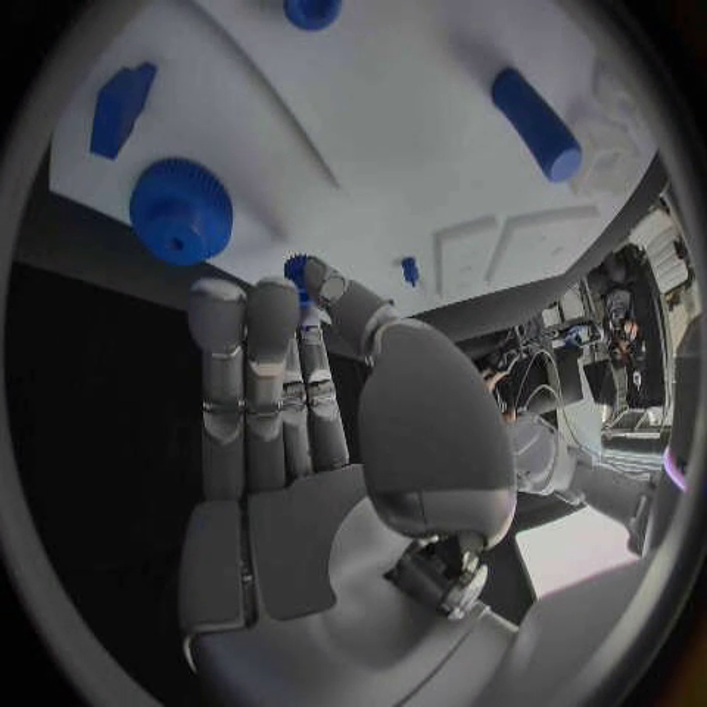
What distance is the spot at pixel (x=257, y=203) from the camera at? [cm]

9.4 centimetres

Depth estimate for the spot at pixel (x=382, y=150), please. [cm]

7.6 centimetres

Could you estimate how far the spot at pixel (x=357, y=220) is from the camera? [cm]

12.0 centimetres

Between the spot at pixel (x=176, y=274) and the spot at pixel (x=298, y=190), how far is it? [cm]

13.7 centimetres

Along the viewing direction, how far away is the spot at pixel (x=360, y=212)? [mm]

115 millimetres

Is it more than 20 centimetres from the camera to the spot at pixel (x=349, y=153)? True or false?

false

